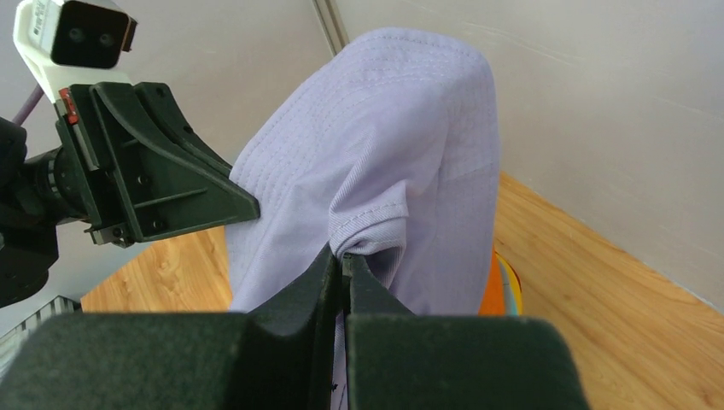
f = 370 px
The lavender hat @ [384, 163] has a depth from the camera of 15 centimeters.
The distance of the point at [91, 73] from the lavender hat @ [384, 163] is about 21 centimeters.
The distance from the point at [500, 190] to the point at [663, 280] is 22 centimeters.
In this photo, of the point at [418, 181] and the point at [500, 190], the more distant one is the point at [500, 190].
The range from the camera to the point at [291, 266] is 17 centimeters.
Subtracting the depth of the point at [91, 73] from that of the point at [172, 71] gives 36 centimeters.
